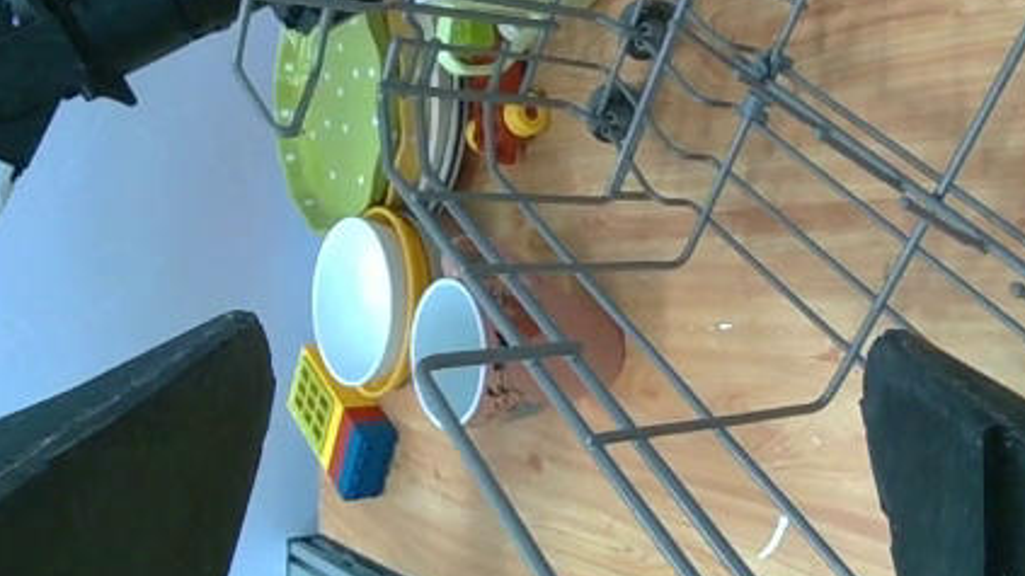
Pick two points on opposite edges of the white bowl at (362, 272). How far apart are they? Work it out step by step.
Real size ≈ 11.1 cm
Edges: (359, 216), (359, 386)
Size in pixels = 386 − 216 = 170 px
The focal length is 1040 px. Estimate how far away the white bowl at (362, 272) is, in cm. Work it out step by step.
Distance from the camera = focal length × real size / size in pixels = 1040 × 11.1 / 170 = 67.9 cm
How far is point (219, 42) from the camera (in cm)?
94.5
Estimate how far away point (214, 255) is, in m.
0.934
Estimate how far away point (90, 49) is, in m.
0.525
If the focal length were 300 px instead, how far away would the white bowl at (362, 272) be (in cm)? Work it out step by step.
Distance from the camera = focal length × real size / size in pixels = 300 × 11.1 / 170 = 19.6 cm
